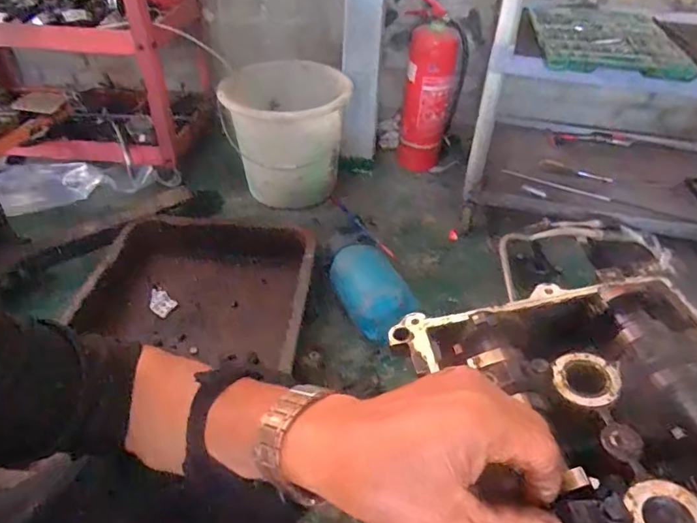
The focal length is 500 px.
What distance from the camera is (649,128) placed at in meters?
1.490

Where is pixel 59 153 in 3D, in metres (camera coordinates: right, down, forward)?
(-0.733, -0.274, 1.241)

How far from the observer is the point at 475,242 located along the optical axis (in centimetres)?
123.3

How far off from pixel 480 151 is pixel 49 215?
3.829 feet

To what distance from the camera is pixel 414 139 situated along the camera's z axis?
1442 millimetres

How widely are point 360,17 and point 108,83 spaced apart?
0.834m

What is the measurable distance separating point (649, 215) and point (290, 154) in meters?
0.836

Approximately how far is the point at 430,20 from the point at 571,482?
1203 millimetres

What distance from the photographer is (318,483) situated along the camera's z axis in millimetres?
247

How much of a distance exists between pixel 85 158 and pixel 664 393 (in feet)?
4.403

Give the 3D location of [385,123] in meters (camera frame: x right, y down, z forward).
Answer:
(0.112, -0.420, 1.487)

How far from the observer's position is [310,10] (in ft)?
4.333

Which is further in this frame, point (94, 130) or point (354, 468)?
point (94, 130)

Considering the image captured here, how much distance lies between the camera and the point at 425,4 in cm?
121.6

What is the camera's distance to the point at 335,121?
3.771 ft

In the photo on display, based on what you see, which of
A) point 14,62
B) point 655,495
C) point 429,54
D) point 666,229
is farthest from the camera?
point 14,62

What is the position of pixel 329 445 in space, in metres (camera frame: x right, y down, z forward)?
(-0.009, 0.090, 0.247)

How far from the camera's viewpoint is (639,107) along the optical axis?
4.917 feet

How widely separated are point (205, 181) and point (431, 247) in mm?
613

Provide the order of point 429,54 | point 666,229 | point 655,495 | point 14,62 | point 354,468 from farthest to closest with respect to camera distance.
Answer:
point 14,62, point 429,54, point 666,229, point 655,495, point 354,468

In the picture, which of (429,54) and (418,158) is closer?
(429,54)

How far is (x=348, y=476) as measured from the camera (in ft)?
0.780

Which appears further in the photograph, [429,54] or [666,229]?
[429,54]
